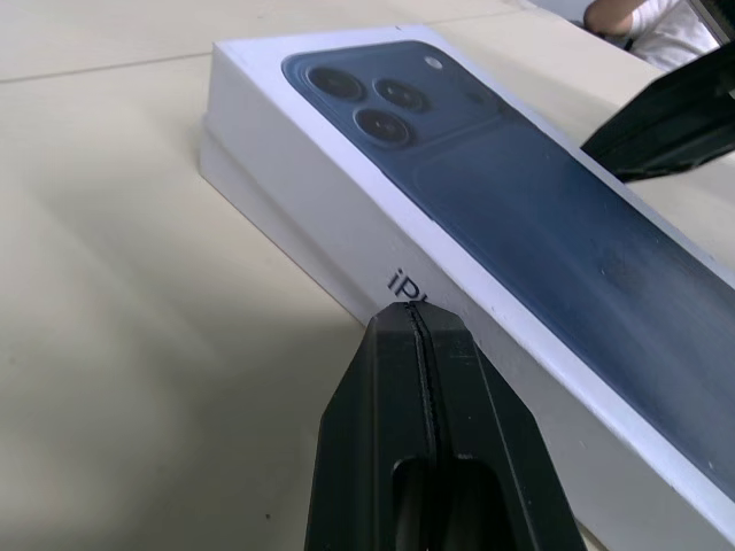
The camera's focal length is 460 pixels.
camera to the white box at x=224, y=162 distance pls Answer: I'd estimate 0.132 m.
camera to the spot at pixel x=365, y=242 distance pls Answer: I'd estimate 0.103 m.
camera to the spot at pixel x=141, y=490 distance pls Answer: I'd estimate 0.087 m.
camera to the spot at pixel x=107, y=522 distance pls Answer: I'd estimate 0.083 m.
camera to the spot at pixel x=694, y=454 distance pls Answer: I'd estimate 0.084 m.
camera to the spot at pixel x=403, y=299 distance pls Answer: I'd estimate 0.102 m.
